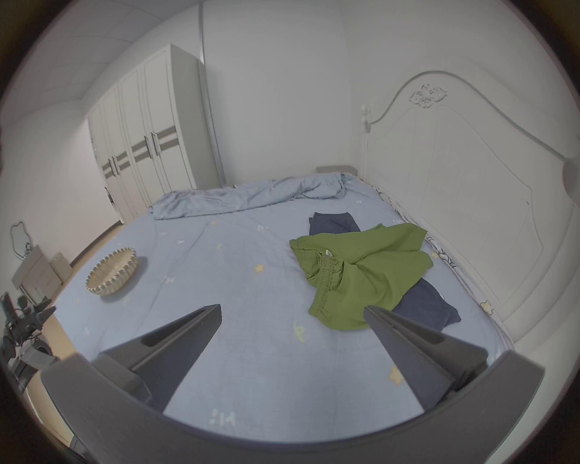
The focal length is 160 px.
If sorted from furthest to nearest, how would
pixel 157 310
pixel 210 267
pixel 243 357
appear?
pixel 210 267, pixel 157 310, pixel 243 357

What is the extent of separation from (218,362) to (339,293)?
0.292 meters

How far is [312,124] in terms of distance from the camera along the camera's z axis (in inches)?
57.96

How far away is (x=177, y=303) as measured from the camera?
368 mm

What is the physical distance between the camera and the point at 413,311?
272mm

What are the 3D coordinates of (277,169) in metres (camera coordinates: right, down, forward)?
(-0.146, -0.721, 1.745)

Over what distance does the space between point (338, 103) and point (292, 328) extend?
6.363 ft

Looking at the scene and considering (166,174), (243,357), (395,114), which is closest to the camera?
(243,357)

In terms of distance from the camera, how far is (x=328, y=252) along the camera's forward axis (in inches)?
15.64

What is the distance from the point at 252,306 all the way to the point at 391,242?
16.84 inches

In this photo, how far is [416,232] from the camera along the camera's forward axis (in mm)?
440

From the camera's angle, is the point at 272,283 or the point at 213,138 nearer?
the point at 272,283

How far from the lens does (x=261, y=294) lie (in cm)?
39.2

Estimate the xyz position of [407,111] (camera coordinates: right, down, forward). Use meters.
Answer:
(0.535, -0.549, 0.493)

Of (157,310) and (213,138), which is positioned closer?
(157,310)

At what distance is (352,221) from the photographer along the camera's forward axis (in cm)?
60.3

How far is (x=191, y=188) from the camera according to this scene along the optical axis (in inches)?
53.74

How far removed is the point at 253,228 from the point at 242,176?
1.359 m

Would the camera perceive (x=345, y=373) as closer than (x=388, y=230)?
Yes

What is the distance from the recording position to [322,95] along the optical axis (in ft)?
4.244

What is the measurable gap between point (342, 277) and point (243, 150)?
1781 millimetres

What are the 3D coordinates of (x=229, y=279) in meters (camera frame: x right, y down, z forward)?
(-0.179, 0.142, 0.441)

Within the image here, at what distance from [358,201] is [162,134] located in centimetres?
174.0
